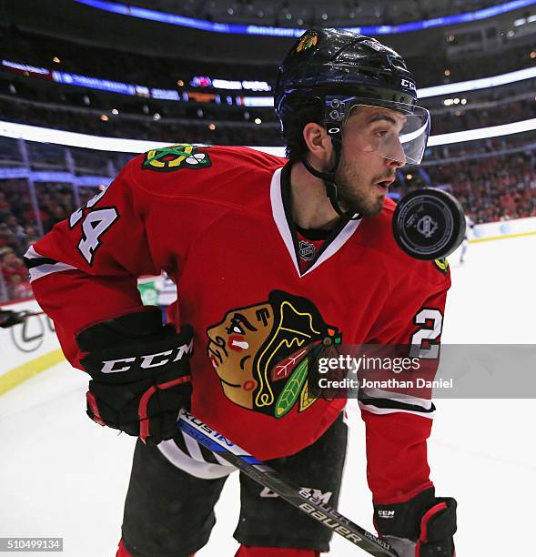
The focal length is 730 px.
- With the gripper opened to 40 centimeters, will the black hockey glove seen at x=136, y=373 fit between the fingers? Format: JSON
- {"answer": true}
